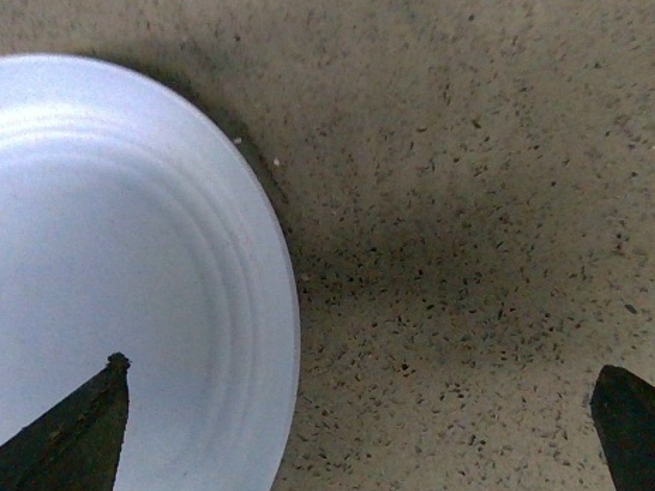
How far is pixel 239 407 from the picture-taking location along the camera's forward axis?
0.190 m

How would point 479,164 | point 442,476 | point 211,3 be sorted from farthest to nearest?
point 211,3, point 479,164, point 442,476

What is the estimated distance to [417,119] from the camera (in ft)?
0.710

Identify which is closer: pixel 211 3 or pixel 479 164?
pixel 479 164

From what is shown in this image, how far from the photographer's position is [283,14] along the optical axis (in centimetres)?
23.3

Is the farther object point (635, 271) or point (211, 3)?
point (211, 3)

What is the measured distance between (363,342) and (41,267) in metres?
0.126

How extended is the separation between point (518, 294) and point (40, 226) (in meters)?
0.181

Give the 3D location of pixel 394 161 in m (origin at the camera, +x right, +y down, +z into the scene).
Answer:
(0.025, -0.032, 0.214)

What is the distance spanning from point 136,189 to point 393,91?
10.6 centimetres

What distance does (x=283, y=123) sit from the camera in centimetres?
22.2

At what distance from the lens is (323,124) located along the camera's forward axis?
0.720 feet

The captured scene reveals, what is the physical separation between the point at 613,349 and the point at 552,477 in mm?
48

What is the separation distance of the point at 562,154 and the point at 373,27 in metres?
0.089

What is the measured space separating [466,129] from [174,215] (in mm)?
114

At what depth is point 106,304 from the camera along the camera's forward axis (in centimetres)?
20.7

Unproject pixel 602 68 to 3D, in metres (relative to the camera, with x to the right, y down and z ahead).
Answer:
(0.103, -0.066, 0.214)

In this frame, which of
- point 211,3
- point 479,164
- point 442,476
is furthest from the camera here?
point 211,3

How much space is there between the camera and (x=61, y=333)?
207mm

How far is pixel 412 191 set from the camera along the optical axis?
0.211 m

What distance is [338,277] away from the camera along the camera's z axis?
20.8cm

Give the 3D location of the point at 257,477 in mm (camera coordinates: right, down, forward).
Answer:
(-22, 73, 175)
